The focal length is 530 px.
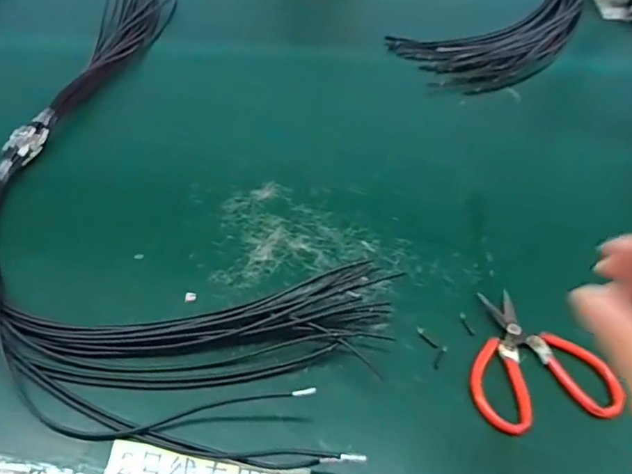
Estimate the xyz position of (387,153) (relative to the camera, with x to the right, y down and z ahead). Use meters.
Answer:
(0.078, -0.097, 0.649)

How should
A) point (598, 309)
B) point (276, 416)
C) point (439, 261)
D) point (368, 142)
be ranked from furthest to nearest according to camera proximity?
1. point (368, 142)
2. point (439, 261)
3. point (276, 416)
4. point (598, 309)

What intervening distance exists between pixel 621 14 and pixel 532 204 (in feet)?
1.411

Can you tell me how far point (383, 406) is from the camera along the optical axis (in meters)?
0.448

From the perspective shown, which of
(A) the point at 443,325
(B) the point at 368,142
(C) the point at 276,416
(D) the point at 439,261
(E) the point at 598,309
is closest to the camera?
(E) the point at 598,309

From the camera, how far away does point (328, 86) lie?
0.738 metres

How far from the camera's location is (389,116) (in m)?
0.692

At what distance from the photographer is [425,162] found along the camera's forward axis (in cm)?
64.0

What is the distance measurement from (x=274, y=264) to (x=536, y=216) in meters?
0.275

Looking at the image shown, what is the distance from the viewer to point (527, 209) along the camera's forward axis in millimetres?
601

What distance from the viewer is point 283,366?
1.470ft

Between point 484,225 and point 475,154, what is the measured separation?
0.114m

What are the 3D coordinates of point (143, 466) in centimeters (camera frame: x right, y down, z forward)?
(-13.3, 17.8, 38.6)

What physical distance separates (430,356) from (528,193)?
241 mm

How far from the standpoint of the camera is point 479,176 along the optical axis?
63.0 centimetres

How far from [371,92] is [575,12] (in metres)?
0.351

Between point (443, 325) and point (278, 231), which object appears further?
point (278, 231)

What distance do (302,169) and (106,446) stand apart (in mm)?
361

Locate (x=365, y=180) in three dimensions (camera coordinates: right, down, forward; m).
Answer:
(0.050, -0.062, 0.614)

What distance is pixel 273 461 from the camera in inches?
15.27

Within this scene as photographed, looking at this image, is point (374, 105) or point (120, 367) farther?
point (374, 105)

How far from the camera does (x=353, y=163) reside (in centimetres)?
63.1

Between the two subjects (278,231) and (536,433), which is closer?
(536,433)
